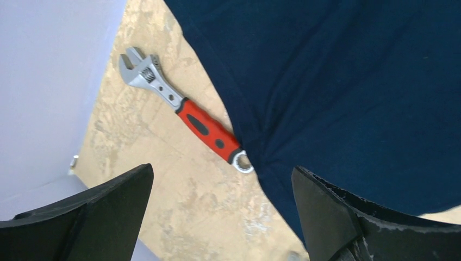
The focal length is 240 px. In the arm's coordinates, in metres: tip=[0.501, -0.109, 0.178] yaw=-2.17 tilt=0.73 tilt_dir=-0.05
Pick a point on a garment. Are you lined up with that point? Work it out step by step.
Garment: pixel (333, 72)
Going straight down, the gripper lands at: (281, 125)
Gap right in the image: about 0.053 m
Gap up in the image: about 0.063 m
Image right, in the arm's axes = (cos(yaw), sin(yaw)) = (cos(-2.17), sin(-2.17)) = (-0.564, -0.826)
Image up, in the arm's axes = (-sin(yaw), cos(yaw)) = (0.826, -0.564)
Move = gap right * image right + gap up * image up = 0.053 * (-0.564, -0.826) + 0.063 * (0.826, -0.564) = (0.022, -0.079) m
Target = tip + move = (0.501, -0.109) + (0.022, -0.079) = (0.523, -0.188) m
Distance to move = sqrt(0.022^2 + (-0.079)^2) = 0.082 m
Lined up (within 0.02 m)? 0.082 >= 0.02, so no
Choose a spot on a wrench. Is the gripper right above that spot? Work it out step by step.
Wrench: pixel (141, 73)
Going straight down, the gripper lands at: (281, 125)
Gap right in the image: about -0.201 m
Gap up in the image: about 0.061 m
Image right, in the arm's axes = (cos(yaw), sin(yaw)) = (cos(-2.17), sin(-2.17)) = (-0.564, -0.826)
Image up, in the arm's axes = (-sin(yaw), cos(yaw)) = (0.826, -0.564)
Move = gap right * image right + gap up * image up = -0.201 * (-0.564, -0.826) + 0.061 * (0.826, -0.564) = (0.164, 0.132) m
Target = tip + move = (0.501, -0.109) + (0.164, 0.132) = (0.665, 0.023) m
Distance to move = sqrt(0.164^2 + 0.132^2) = 0.211 m
Lined up (within 0.02 m)? 0.211 >= 0.02, so no
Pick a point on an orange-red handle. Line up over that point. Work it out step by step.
Orange-red handle: pixel (207, 128)
Going straight down, the gripper lands at: (281, 125)
Gap right in the image: about -0.096 m
Gap up in the image: about -0.010 m
Image right, in the arm's axes = (cos(yaw), sin(yaw)) = (cos(-2.17), sin(-2.17)) = (-0.564, -0.826)
Image up, in the arm's axes = (-sin(yaw), cos(yaw)) = (0.826, -0.564)
Move = gap right * image right + gap up * image up = -0.096 * (-0.564, -0.826) + (-0.010) * (0.826, -0.564) = (0.046, 0.085) m
Target = tip + move = (0.501, -0.109) + (0.046, 0.085) = (0.547, -0.024) m
Distance to move = sqrt(0.046^2 + 0.085^2) = 0.097 m
Lined up to begin with (within 0.02 m)? 0.097 >= 0.02, so no
